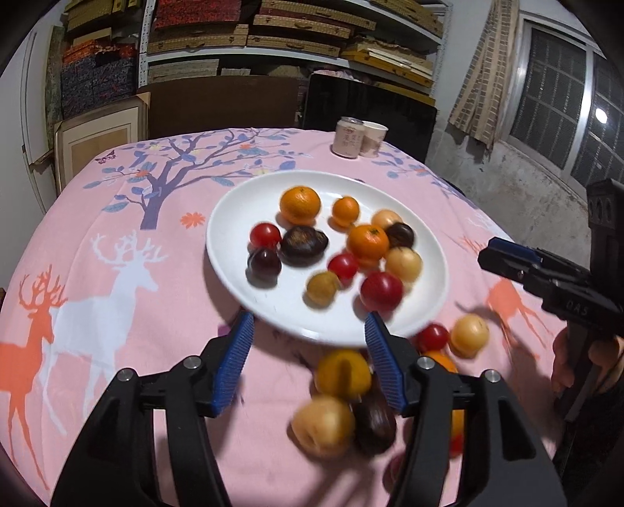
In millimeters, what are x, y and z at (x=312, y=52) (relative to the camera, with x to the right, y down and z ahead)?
(20, -1140, 977)

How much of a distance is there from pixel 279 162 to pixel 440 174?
161.3 centimetres

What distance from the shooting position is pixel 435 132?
4.910 ft

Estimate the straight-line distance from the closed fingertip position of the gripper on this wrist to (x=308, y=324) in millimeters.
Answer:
56

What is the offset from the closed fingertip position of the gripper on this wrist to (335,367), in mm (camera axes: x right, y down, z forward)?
(18, 36, 11)

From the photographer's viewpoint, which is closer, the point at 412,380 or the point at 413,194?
the point at 412,380

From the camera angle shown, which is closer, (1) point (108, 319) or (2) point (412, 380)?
(2) point (412, 380)

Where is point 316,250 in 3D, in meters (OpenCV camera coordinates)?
(0.008, -0.006, 0.228)

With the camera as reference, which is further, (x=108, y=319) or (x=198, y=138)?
(x=198, y=138)

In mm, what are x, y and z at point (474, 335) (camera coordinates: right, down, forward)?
(153, 73, 175)

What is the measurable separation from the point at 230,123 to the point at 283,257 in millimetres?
1199

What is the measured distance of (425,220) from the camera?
0.37 metres

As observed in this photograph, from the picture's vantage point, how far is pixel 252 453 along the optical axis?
0.11 metres

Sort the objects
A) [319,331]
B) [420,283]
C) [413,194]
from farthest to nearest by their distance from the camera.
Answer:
[413,194] → [420,283] → [319,331]

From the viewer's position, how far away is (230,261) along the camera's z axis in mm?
204

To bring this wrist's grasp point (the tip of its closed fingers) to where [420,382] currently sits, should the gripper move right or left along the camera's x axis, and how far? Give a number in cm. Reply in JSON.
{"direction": "right", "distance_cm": 3.8}

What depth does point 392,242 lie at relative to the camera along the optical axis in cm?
24.8

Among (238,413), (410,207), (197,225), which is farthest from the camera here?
(410,207)

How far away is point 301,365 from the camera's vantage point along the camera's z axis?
168 millimetres

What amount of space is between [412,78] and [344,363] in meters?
1.77

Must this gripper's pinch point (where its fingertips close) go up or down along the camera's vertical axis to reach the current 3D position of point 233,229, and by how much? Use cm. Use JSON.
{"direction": "up", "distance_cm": 6.3}

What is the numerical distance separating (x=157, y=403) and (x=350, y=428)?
99 mm

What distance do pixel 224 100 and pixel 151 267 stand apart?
1.21 m

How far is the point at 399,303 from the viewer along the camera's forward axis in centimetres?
18.8

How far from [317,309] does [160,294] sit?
141 millimetres

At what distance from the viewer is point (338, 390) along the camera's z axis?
132mm

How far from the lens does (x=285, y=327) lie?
152 mm
